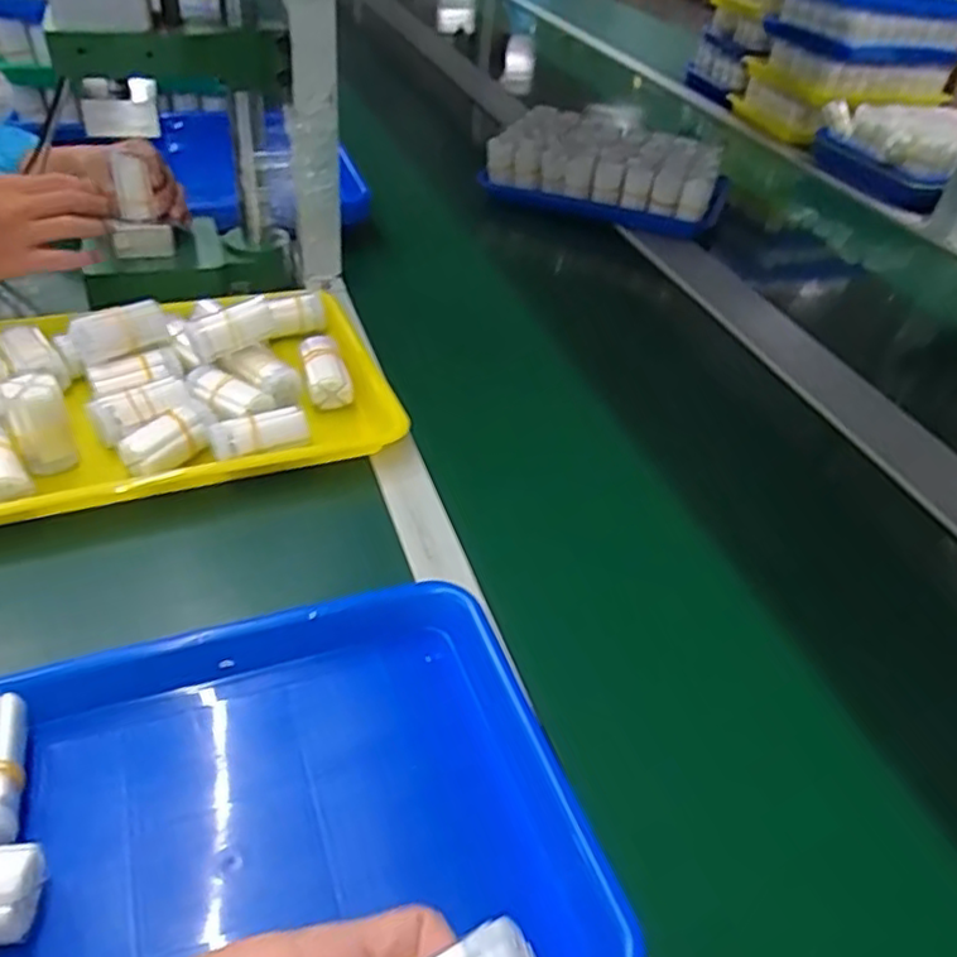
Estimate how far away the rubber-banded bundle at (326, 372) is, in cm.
65.2
